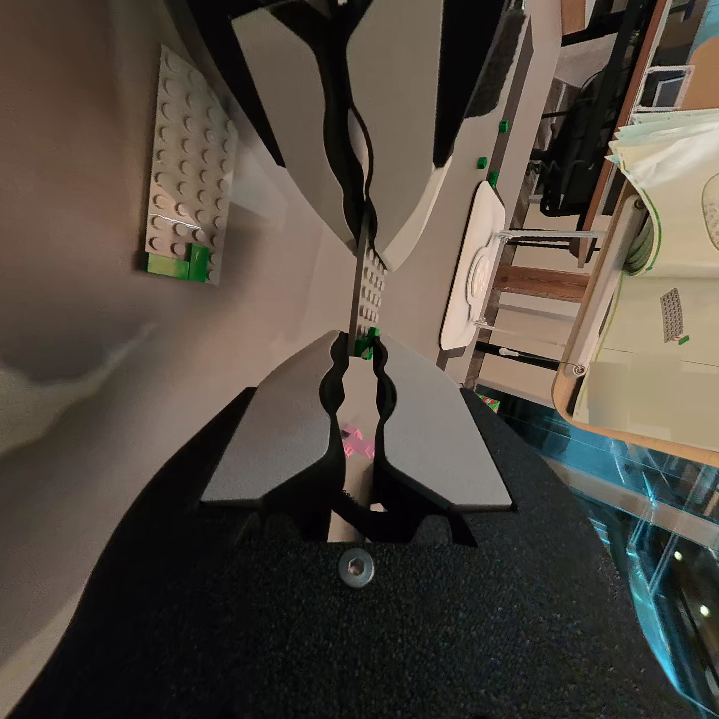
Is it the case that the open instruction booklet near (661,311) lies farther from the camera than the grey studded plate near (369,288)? yes
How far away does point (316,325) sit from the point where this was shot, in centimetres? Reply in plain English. From the viewpoint of this photo, point (316,325) is 22 cm away.
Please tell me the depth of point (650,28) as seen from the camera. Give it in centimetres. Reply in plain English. In camera coordinates, point (650,28) has a depth of 120 cm.
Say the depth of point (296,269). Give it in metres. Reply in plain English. The z-distance from the camera to point (296,269) is 0.19 m.
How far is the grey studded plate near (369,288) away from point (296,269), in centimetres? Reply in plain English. Straight-line distance, the grey studded plate near (369,288) to point (296,269): 7 cm.
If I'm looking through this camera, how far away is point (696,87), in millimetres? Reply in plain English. Looking through the camera, point (696,87) is about 1203 mm away.
